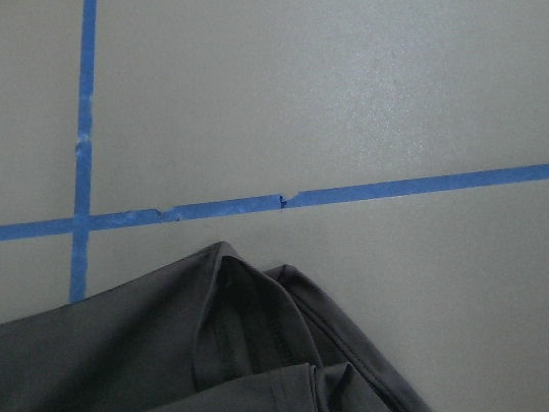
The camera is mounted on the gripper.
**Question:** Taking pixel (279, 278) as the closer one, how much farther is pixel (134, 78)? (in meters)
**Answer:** 0.064 m

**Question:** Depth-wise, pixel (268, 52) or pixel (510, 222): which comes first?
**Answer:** pixel (510, 222)

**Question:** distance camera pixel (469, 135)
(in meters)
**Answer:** 0.304 m

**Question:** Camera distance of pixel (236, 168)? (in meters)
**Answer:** 0.305 m

